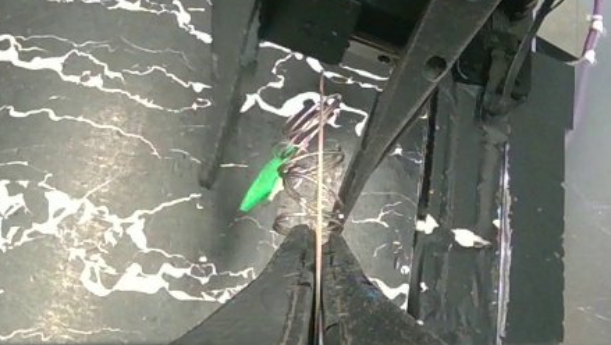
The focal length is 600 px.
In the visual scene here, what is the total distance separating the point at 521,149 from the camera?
1.593 ft

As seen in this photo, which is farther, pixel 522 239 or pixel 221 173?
pixel 522 239

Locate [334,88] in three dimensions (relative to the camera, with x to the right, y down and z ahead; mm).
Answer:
(23, -65, 460)

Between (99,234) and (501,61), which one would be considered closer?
(99,234)

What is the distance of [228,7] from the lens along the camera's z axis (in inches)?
8.61

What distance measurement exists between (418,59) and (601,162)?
359 millimetres

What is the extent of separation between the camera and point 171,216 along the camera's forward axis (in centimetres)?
40.1

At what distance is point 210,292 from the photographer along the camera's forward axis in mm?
392

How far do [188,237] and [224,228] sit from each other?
2.4 cm

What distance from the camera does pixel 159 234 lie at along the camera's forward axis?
39.5 cm

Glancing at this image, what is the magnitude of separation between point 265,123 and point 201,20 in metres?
0.092

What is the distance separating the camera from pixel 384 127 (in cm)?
23.1

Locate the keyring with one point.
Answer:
(315, 216)

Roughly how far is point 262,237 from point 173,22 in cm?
17.0

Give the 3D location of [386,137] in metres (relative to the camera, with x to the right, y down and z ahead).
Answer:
(0.031, -0.014, 0.233)

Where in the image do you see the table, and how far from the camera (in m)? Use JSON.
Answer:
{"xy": [25, 244], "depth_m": 0.373}

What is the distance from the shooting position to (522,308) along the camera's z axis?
17.46 inches

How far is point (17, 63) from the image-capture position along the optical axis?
40.5cm

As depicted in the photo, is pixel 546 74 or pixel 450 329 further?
pixel 546 74
